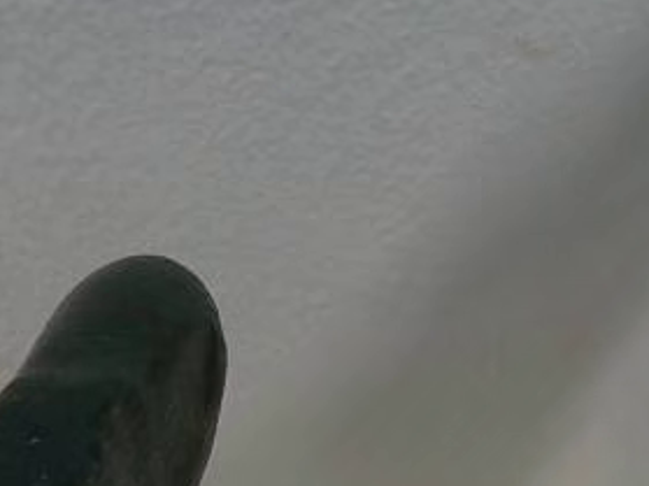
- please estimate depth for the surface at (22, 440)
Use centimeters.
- I'd say 6.9cm.
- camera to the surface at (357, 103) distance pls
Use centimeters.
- The camera is 21.2cm from the surface at (357, 103).
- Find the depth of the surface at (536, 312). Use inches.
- Approximately 11.6in.
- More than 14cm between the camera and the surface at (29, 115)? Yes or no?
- Yes.
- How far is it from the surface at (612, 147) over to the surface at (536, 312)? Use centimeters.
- About 6.6cm, straight-line.
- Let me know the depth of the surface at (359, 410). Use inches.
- 11.7in or so.
